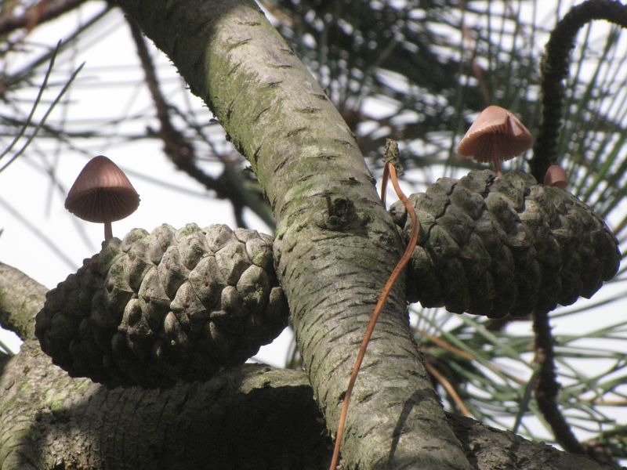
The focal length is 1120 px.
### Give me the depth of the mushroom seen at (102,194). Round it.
45 centimeters

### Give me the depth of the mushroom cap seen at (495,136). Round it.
43 centimeters

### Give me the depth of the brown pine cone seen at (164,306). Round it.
37 centimeters

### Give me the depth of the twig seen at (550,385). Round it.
51 centimeters

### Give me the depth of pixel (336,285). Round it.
33 centimeters

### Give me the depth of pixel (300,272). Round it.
34 centimeters

